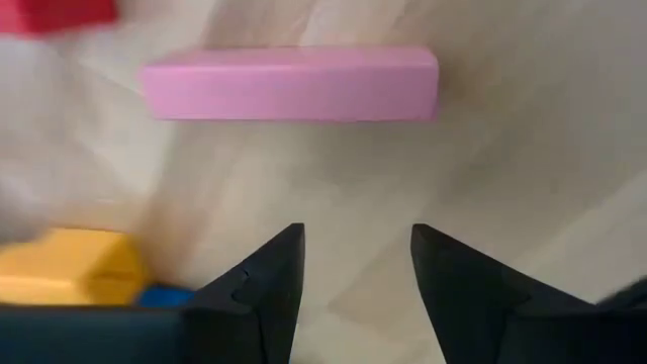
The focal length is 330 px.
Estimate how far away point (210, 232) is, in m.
0.14
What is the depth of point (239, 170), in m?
0.12
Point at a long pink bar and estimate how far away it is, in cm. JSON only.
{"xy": [329, 84], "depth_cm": 7.7}
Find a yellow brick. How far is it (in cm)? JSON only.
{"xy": [77, 267], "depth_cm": 13.0}
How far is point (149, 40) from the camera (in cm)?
10.2
